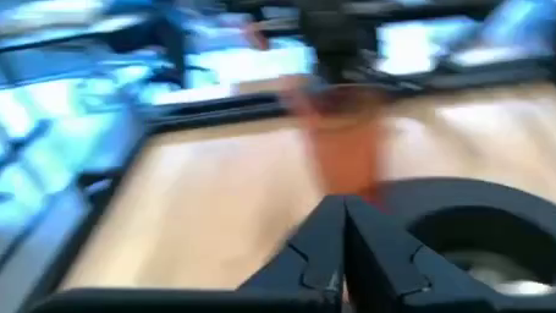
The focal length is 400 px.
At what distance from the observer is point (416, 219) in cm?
38.2

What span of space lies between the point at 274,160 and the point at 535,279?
37.3 centimetres

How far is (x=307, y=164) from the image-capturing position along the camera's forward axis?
58.7 cm

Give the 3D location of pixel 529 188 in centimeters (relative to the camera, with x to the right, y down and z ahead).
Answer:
(30.0, 3.9, 45.2)

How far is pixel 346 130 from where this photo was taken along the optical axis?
409 mm

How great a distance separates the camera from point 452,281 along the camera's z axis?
0.194 feet

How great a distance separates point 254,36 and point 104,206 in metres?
0.351

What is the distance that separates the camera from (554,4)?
550 mm

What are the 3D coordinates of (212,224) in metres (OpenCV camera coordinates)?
(-0.087, 0.090, 0.535)

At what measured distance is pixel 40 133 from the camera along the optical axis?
8.973 ft

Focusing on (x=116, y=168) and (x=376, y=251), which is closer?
(x=376, y=251)

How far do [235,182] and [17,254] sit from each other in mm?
1629

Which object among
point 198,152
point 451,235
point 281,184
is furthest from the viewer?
point 198,152

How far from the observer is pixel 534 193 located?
44.3cm

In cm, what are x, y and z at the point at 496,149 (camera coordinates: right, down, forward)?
(29.6, -0.9, 51.5)

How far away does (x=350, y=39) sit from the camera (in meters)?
0.434

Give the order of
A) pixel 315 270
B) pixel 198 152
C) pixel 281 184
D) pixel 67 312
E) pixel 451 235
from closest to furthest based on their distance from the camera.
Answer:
pixel 67 312 < pixel 315 270 < pixel 451 235 < pixel 281 184 < pixel 198 152

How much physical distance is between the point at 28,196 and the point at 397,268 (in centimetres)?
245.6

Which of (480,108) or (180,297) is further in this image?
(480,108)

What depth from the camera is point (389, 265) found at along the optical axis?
6.5 centimetres

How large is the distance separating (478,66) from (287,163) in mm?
368

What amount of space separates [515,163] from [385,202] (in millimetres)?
179

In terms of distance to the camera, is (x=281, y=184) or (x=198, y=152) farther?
(x=198, y=152)
